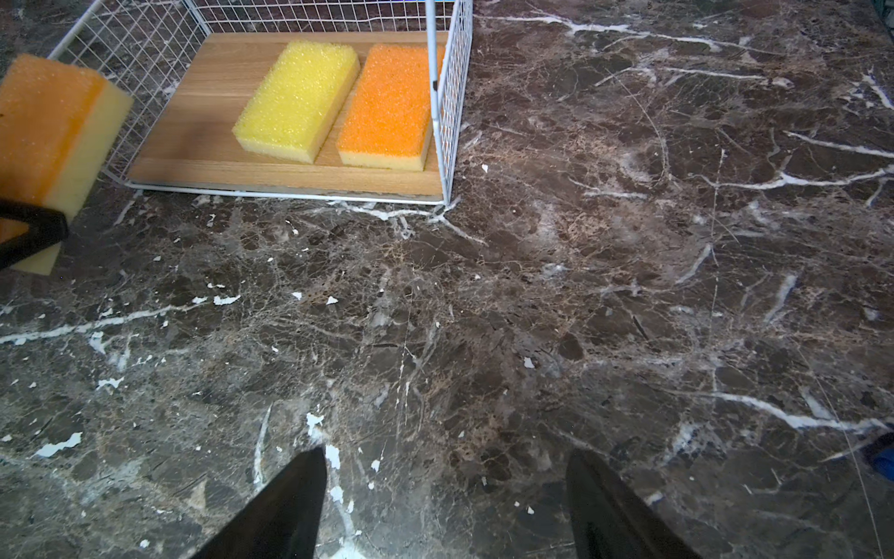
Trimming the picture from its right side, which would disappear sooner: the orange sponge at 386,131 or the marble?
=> The marble.
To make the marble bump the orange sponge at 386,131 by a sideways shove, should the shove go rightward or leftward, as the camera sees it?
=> Leftward.
